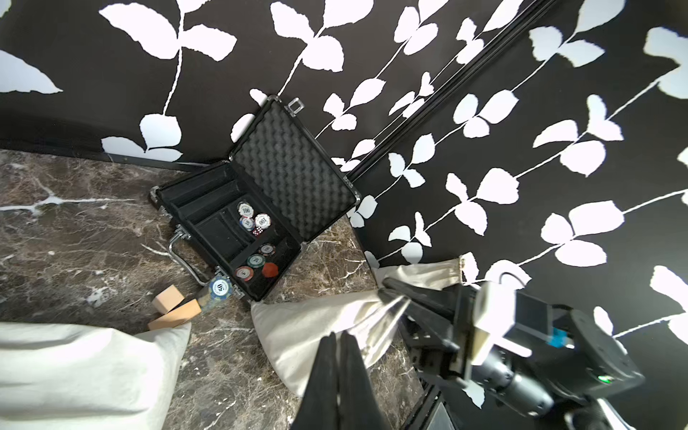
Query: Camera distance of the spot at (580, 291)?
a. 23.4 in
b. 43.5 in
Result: a
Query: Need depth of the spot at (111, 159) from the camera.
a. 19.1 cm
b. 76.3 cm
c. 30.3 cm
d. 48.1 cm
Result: d
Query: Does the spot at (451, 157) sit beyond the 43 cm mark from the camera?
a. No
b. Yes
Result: b
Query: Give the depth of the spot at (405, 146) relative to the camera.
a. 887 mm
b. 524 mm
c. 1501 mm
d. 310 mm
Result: a
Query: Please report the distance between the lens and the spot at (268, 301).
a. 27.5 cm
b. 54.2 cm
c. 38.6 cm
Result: b
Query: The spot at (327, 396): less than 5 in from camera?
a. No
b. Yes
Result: b
